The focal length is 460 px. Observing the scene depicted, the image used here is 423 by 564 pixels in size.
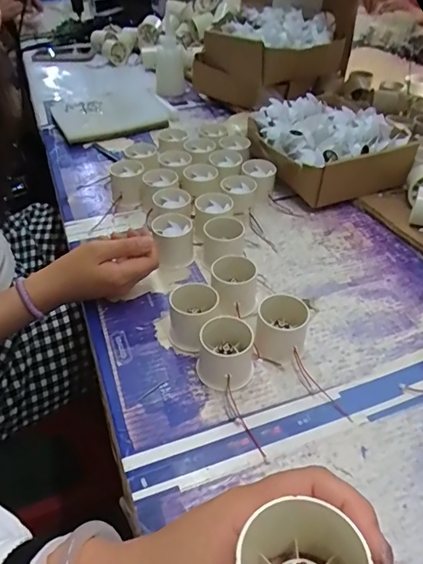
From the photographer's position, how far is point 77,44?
135.7 centimetres

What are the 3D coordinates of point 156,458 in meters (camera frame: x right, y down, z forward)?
(-0.047, 0.151, 0.388)

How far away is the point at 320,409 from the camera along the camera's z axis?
0.43m

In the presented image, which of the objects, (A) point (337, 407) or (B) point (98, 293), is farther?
(B) point (98, 293)

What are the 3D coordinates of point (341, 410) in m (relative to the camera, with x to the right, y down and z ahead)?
(0.120, 0.119, 0.424)

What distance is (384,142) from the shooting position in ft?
2.19

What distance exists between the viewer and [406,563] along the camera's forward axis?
332 mm

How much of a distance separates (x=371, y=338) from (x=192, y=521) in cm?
33.4

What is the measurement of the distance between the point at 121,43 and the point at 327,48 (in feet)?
1.82

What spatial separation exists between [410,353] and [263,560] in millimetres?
323

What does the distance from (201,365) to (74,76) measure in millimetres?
1028

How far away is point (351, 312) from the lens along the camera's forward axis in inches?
20.47

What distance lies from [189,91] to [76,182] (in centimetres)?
43.3

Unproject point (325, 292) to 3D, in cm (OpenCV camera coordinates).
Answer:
(13.7, 1.2, 54.8)

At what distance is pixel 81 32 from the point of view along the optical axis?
133.8 cm

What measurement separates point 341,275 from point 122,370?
29.4cm

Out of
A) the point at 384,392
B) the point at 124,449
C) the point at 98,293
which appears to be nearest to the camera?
the point at 124,449

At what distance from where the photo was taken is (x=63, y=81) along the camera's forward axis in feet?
3.88

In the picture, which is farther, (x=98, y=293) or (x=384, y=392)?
(x=98, y=293)

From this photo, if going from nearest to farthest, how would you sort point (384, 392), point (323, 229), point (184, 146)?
point (384, 392), point (323, 229), point (184, 146)

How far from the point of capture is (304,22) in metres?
0.90

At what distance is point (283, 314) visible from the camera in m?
0.47

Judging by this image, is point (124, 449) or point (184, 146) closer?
point (124, 449)
